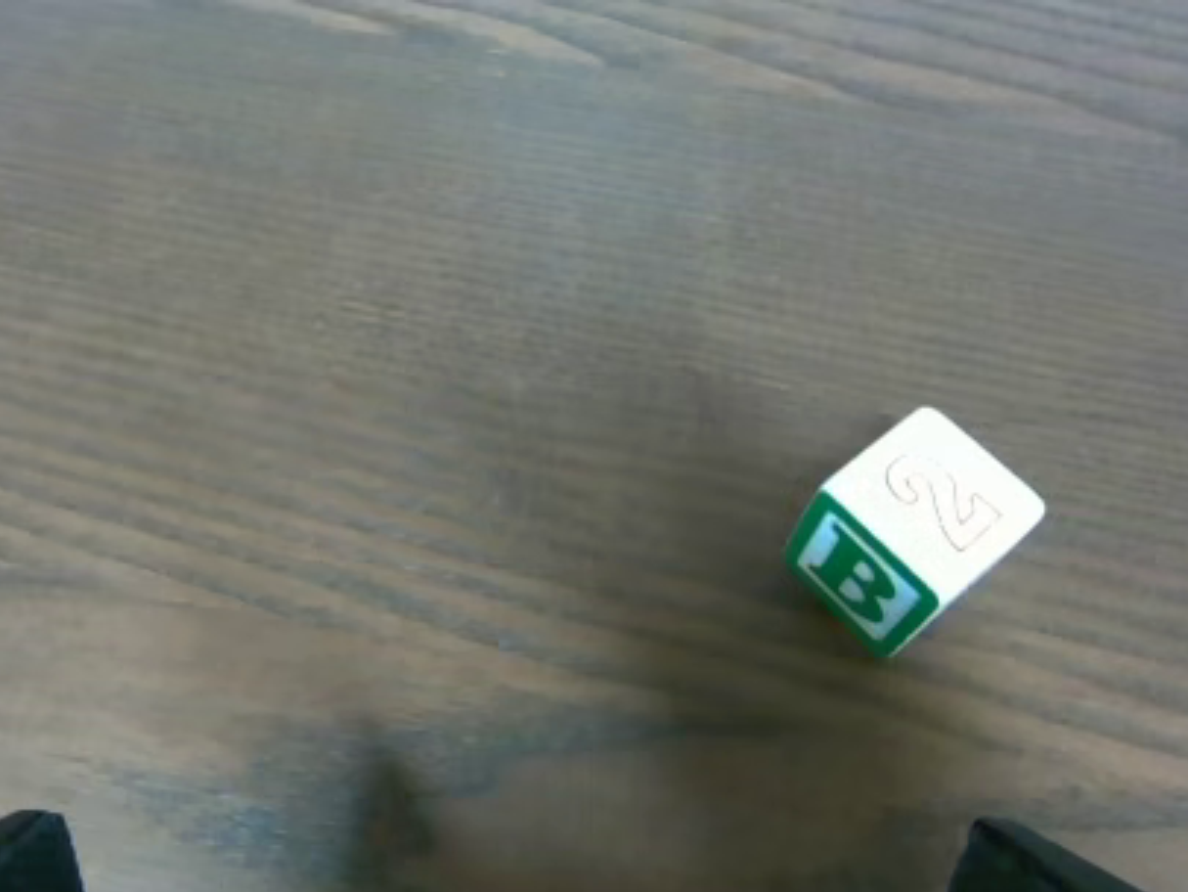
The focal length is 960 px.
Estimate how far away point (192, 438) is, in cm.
21.1
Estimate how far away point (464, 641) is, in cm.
19.1
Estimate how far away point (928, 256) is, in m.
0.239
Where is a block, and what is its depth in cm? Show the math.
Location: (919, 514)
Edge pixels: (828, 602), (987, 450)
Apparent size = √((987 − 828)² + (602 − 450)²) = 220 px
Physical size ≈ 4.1 cm
Distance = focal length × physical size / apparent size = 960 × 4.1 / 220 = 17.9 cm
